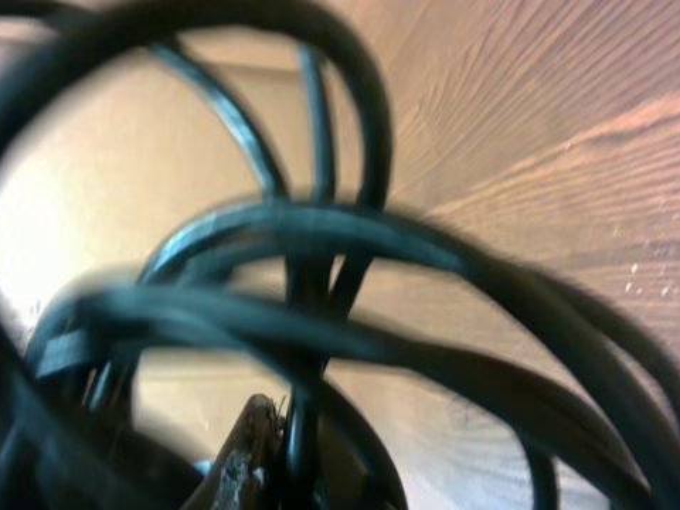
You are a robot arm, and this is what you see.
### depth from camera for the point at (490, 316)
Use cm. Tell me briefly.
38.2 centimetres from the camera.

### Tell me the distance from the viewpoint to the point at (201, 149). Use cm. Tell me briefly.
90.1 centimetres.

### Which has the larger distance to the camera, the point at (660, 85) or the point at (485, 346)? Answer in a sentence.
The point at (485, 346) is the more distant one.

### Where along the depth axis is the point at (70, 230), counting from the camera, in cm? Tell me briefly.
Looks like 82.5 centimetres.

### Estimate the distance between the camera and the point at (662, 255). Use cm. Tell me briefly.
Roughly 24.2 centimetres.

